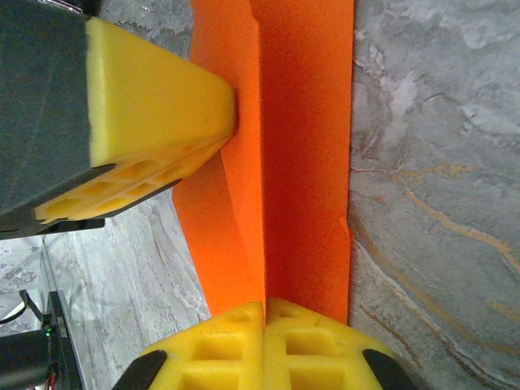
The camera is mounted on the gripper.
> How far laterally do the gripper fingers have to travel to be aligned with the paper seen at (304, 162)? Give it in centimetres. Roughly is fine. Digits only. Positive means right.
1
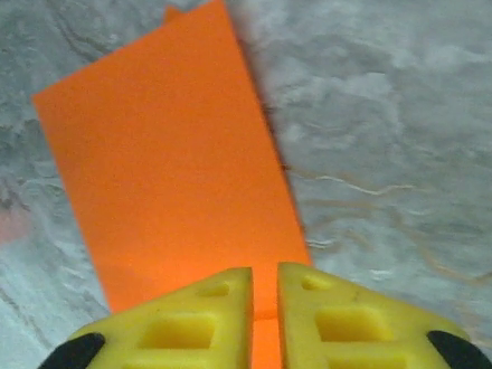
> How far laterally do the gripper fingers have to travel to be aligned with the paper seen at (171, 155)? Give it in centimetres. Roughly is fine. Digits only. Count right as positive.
-3
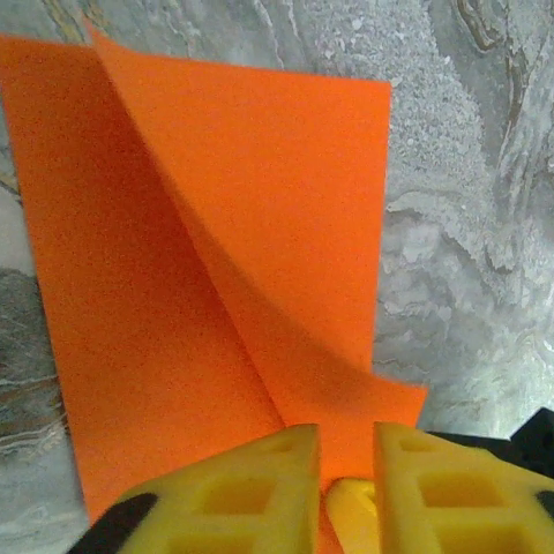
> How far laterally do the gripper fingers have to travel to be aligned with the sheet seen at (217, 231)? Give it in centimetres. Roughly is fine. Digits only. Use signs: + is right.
-3
